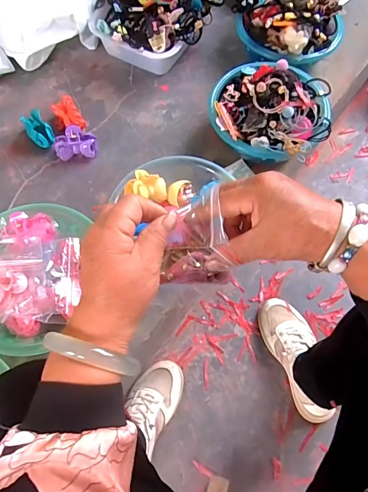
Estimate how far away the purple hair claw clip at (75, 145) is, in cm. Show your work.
Endpoints: (53, 144), (96, 144)
Actual span ≈ 8.5 cm
Apparent span = 96 - 53 = 43 px
Focal length ≈ 370 px
Distance from the camera = focal length * actual span / apparent span = 370 * 8.5 / 43 = 73.1 cm
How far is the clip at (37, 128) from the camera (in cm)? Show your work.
Endpoints: (24, 116), (47, 148)
Actual span ≈ 7.9 cm
Apparent span = sqrt((47 - 24)^2 + (148 - 116)^2) = 39 px
Distance from the camera = focal length * actual span / apparent span = 370 * 7.9 / 39 = 74.9 cm
